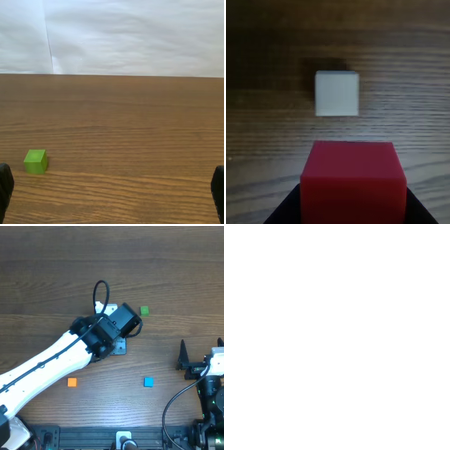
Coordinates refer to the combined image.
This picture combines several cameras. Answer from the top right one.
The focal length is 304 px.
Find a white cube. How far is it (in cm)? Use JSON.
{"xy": [335, 94], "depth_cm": 19.1}
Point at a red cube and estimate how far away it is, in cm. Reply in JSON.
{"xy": [354, 188], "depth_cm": 8.1}
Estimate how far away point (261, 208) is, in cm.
21.5
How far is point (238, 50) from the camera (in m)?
0.200
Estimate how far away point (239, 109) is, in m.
0.204
